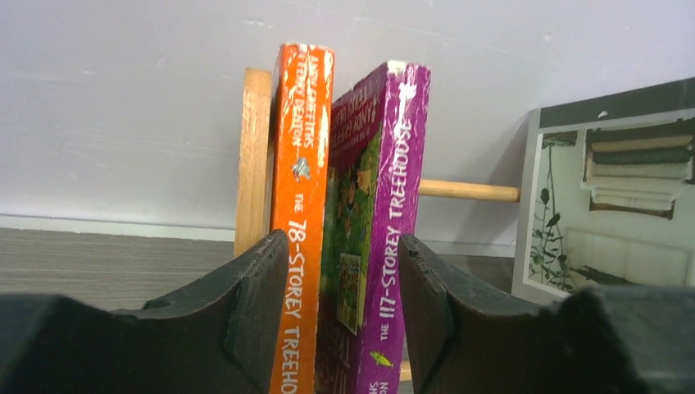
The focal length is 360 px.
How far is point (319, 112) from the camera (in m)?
0.152
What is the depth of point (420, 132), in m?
0.164
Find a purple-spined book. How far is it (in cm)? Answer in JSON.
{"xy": [379, 111], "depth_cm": 16.2}
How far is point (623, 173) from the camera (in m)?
0.250
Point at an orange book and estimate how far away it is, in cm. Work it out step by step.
Position in the image: (302, 89)
Edge pixels: (271, 217), (323, 220)
Size in the image = √((323 − 271)² + (220 − 217)²) = 52 px
Actual size ≈ 2.2 cm
Distance = focal length × actual size ÷ size in the image = 360 × 2.2 ÷ 52 = 15.2 cm
